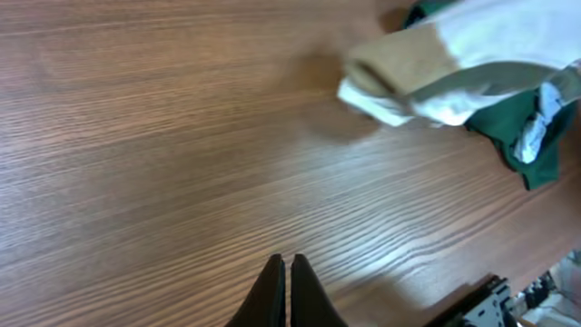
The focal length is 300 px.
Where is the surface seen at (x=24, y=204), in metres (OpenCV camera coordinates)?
(-0.222, 0.034, 0.242)

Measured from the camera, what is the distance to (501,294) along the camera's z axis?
0.470 metres

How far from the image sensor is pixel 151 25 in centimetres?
28.8

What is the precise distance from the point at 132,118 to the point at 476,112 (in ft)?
1.479

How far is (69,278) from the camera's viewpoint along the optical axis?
252 mm

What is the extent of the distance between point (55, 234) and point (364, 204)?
32.8 centimetres

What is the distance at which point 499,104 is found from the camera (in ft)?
1.401

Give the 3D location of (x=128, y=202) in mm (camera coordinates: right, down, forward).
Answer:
(-152, 35, 274)

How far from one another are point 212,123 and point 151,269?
155mm

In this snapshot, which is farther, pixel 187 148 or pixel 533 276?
pixel 533 276

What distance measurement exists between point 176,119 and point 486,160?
0.494 m

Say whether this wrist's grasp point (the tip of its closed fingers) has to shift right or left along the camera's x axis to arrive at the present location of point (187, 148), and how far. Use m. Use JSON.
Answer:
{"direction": "left", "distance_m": 0.104}

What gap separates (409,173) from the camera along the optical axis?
424mm

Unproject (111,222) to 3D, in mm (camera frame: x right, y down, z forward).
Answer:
(-165, 54, 267)

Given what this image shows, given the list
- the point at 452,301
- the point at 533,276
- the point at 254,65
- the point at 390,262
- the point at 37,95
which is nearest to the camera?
the point at 37,95

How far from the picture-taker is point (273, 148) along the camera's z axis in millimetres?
337

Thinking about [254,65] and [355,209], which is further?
[355,209]

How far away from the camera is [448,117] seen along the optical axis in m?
0.278

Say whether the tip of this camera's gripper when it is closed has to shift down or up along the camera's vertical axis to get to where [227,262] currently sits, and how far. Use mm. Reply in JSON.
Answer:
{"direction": "down", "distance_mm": 70}

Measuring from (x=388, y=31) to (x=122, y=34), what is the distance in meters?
0.339

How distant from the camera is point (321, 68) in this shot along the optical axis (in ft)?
1.210

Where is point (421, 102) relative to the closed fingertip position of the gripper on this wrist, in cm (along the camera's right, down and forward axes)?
(11.3, -8.7, 15.8)

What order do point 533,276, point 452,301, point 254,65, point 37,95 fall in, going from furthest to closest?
point 533,276
point 452,301
point 254,65
point 37,95

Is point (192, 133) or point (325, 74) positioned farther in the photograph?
point (325, 74)

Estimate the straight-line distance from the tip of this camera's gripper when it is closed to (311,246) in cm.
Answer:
26.6

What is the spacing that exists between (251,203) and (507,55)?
0.260 metres

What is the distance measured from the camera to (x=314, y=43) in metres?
0.366
